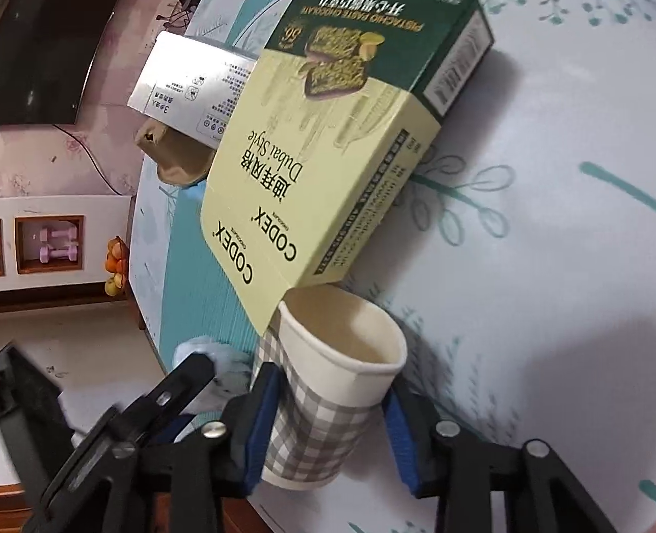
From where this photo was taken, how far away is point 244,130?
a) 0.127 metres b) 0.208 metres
a
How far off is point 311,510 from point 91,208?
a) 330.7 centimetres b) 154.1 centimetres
b
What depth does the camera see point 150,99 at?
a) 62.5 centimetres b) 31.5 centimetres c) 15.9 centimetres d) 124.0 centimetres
c
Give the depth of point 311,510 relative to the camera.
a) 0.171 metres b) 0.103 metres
a
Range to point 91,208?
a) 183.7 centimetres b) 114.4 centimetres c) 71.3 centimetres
b
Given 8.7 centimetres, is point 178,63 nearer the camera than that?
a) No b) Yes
a
